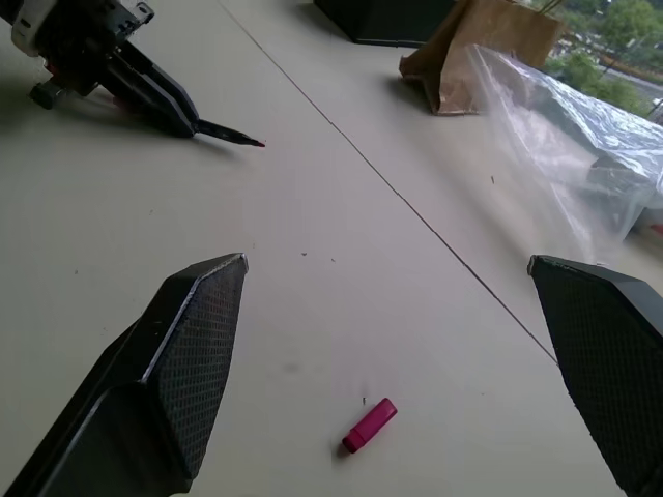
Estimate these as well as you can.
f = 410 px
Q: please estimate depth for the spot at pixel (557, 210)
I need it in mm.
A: 368 millimeters
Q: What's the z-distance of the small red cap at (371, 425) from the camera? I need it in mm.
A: 188 millimeters
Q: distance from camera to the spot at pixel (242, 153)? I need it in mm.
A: 306 millimeters
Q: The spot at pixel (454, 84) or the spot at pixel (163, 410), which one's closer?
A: the spot at pixel (163, 410)
